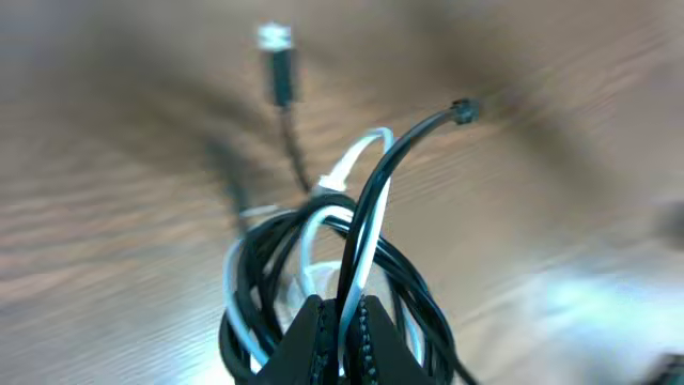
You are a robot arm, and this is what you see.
Which of pixel (586,92) and pixel (281,345) is at the greater distance from the camera? Tell me briefly.
Answer: Of pixel (586,92) and pixel (281,345), the more distant from the viewpoint is pixel (586,92).
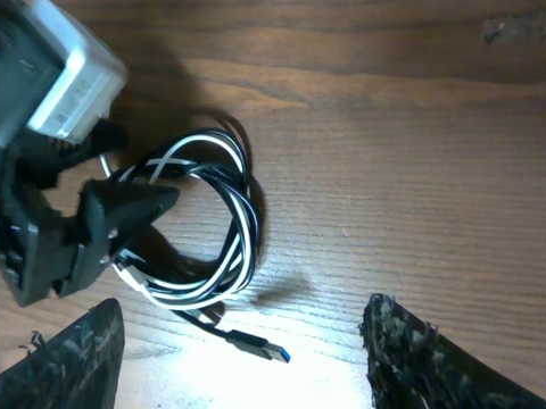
Which of pixel (232,357) and pixel (44,44) is at the greater distance from the camera? Tell me briefly.
Answer: Of pixel (232,357) and pixel (44,44), the more distant from the viewpoint is pixel (232,357).
